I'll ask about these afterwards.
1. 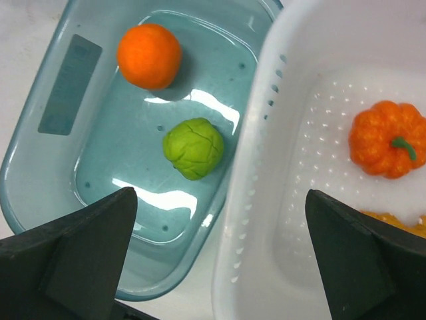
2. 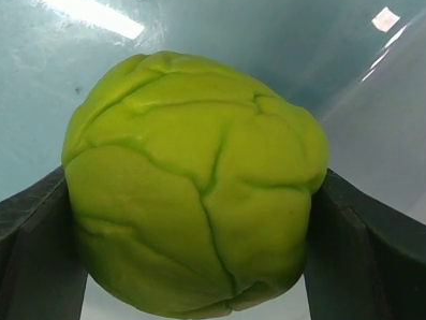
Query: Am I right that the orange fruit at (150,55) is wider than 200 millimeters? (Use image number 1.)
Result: no
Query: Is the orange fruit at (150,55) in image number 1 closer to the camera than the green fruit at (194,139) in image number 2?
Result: no
